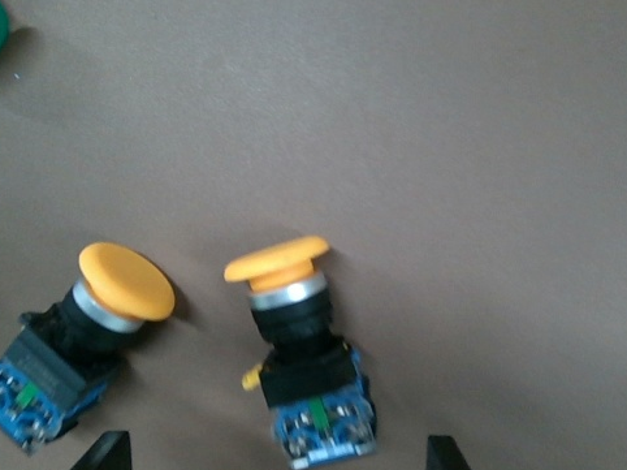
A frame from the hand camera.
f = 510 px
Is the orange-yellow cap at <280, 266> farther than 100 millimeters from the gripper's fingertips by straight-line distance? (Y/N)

N

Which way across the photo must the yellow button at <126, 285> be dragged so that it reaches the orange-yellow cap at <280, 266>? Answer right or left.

Right

